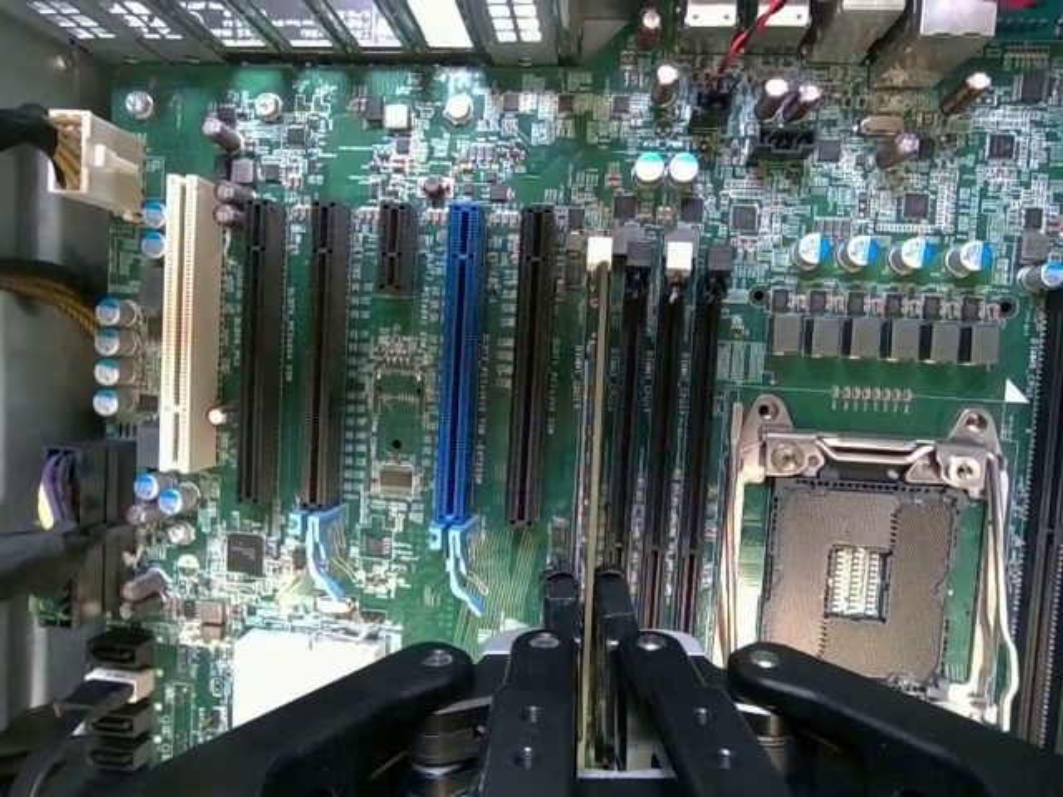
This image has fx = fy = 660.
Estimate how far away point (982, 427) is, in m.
0.178
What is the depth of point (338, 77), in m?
0.193
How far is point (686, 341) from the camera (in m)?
0.185
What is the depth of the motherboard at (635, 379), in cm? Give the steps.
Physical size ≈ 27.2 cm
Endpoints: (96, 399), (1044, 364)
Size in the image = √((1044 − 96)² + (399 − 364)²) = 949 px
Depth = focal length × physical size ÷ size in the image = 660 × 27.2 ÷ 949 = 18.9 cm
